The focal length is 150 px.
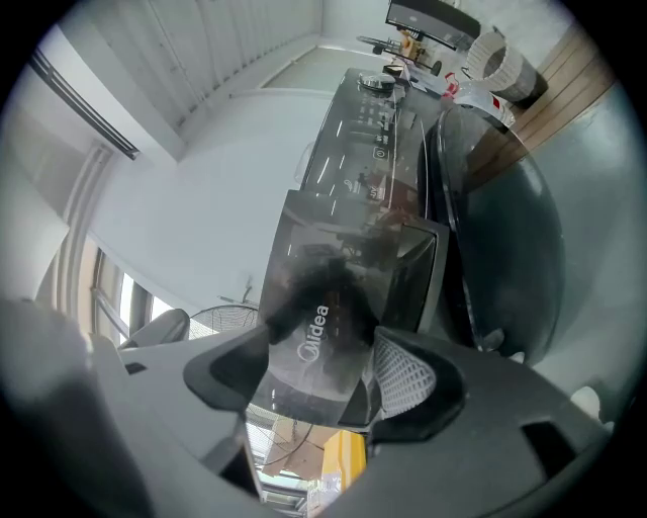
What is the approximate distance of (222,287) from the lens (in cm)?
85.1

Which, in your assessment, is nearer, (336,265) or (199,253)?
(336,265)

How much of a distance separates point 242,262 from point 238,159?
0.846 meters

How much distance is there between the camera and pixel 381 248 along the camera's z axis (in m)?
0.099

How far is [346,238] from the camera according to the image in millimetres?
100

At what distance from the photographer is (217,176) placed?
0.988 meters

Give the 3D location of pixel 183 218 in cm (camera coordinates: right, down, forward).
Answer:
(-106.4, -28.6, 92.3)

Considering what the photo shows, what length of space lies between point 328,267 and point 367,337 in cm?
5.6

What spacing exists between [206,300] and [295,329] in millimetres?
1061

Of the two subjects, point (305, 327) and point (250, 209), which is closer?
point (305, 327)

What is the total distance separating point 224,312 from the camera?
0.803 m

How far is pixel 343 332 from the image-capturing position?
0.317 feet

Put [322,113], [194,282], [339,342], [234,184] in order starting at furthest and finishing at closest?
[322,113] → [234,184] → [194,282] → [339,342]

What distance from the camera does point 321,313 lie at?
98mm

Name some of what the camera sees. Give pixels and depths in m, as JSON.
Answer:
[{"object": "detergent drawer", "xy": [338, 278], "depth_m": 0.099}]

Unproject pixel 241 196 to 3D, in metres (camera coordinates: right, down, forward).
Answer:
(-0.562, -0.408, 0.959)

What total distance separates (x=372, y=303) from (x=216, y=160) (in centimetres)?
154.5

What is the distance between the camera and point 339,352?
3.78 inches
